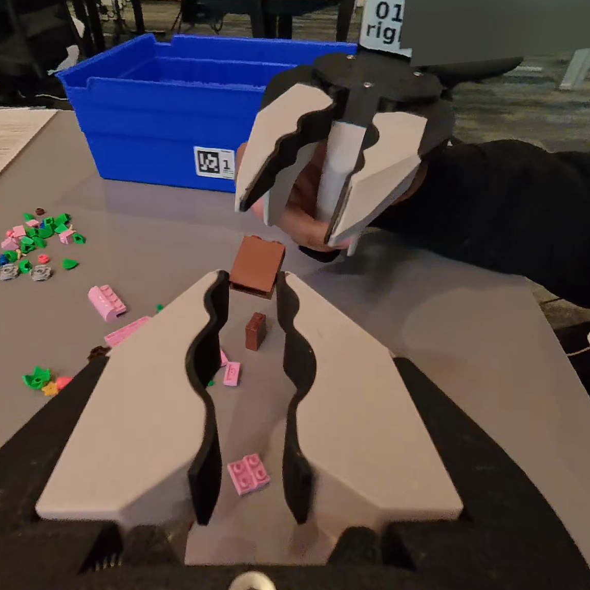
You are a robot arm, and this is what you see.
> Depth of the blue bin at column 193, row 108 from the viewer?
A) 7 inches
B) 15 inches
B)
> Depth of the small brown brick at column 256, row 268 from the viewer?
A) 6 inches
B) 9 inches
A)
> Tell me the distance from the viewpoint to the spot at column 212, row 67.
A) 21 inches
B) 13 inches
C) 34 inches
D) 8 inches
A)
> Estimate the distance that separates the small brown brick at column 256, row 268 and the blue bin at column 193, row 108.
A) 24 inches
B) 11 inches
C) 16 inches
B)
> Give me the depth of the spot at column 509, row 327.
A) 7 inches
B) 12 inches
B)
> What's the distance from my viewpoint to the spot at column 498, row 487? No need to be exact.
3 inches
